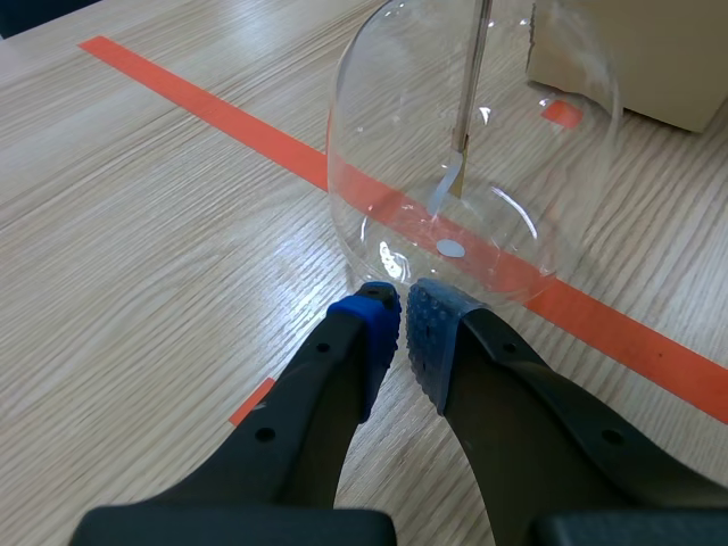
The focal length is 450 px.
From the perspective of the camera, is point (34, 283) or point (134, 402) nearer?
point (134, 402)

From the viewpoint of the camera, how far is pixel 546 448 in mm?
90

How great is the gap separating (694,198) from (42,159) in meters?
0.333

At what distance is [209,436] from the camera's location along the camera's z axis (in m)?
0.148

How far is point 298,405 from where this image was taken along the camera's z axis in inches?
3.56

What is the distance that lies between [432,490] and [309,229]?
11.9 cm

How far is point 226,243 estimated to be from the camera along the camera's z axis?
0.199 metres

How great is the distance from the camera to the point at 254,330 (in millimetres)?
172

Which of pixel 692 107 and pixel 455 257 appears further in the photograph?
pixel 692 107

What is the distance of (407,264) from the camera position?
0.182m

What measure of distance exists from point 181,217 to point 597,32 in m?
0.225

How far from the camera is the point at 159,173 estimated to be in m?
0.232

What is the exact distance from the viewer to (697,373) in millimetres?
151

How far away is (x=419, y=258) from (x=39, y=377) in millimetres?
152

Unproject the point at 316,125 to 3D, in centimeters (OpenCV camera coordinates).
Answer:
(-2.8, -8.7, 24.9)

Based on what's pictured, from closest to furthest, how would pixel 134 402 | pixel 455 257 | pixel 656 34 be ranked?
pixel 134 402
pixel 455 257
pixel 656 34

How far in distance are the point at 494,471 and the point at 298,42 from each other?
300mm

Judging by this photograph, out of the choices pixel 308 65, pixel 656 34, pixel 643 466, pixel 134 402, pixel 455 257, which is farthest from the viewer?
pixel 308 65

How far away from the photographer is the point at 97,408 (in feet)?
0.514

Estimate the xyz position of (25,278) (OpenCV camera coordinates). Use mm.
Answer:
(-151, -2, 194)

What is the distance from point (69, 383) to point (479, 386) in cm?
14.7

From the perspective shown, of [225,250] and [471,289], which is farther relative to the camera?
[225,250]

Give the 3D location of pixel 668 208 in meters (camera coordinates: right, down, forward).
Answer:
(0.133, -0.032, 0.196)
